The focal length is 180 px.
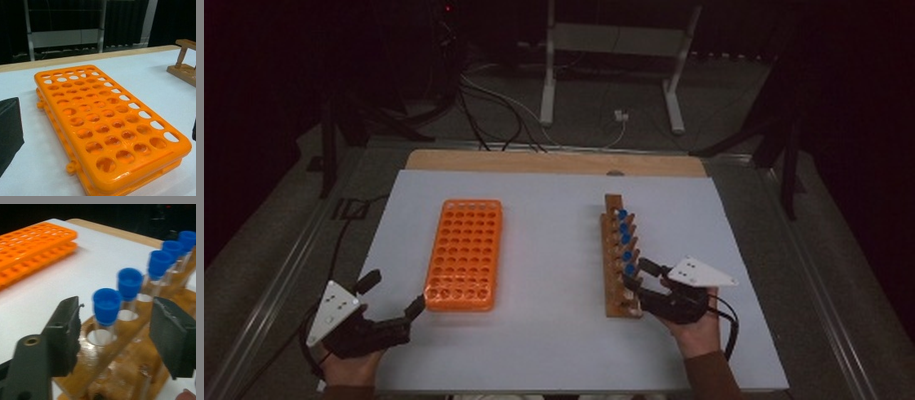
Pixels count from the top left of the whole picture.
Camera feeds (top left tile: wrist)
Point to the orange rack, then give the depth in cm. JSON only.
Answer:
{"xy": [105, 126], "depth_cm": 21.5}

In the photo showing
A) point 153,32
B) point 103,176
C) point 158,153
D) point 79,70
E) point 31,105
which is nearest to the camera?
point 103,176

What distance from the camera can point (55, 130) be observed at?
24.5 cm

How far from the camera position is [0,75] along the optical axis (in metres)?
0.401

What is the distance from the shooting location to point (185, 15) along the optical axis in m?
1.285

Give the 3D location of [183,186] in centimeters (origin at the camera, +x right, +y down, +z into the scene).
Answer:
(9.9, 10.3, 20.9)

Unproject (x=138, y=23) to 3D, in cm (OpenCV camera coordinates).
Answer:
(59.4, -110.4, 264.0)

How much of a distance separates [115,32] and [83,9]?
2.252 ft

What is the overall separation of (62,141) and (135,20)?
2.712 metres

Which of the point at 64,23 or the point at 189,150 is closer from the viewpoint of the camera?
the point at 189,150

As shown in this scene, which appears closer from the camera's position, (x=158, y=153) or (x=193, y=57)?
(x=158, y=153)

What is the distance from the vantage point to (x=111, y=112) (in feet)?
0.792

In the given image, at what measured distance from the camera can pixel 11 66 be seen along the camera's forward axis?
48.8 cm

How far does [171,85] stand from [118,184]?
328mm

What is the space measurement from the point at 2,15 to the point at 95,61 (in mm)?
1289

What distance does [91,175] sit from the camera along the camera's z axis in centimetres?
15.9

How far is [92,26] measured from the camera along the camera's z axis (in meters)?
2.211

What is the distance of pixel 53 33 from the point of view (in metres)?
1.732
